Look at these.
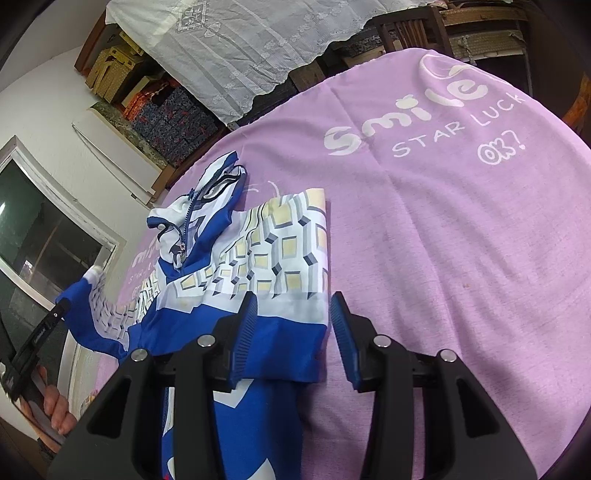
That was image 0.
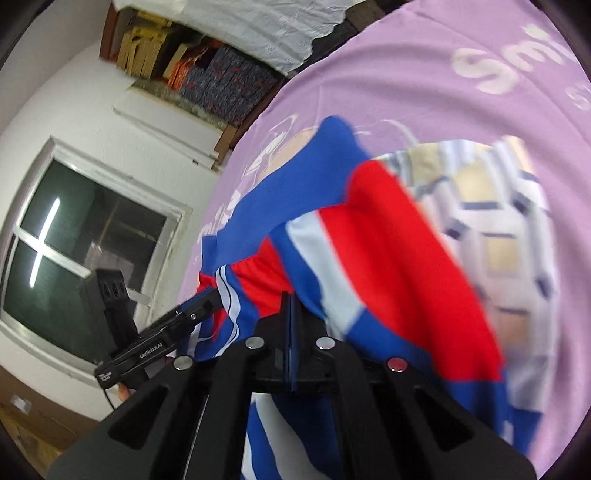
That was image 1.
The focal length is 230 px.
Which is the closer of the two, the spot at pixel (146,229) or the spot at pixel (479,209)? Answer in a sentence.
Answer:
I'd say the spot at pixel (479,209).
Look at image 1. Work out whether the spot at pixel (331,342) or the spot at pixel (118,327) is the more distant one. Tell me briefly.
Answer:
The spot at pixel (118,327), by depth.
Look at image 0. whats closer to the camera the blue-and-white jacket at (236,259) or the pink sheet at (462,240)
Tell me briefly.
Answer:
the pink sheet
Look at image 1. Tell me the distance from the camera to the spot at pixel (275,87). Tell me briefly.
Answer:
About 101.4 centimeters from the camera.
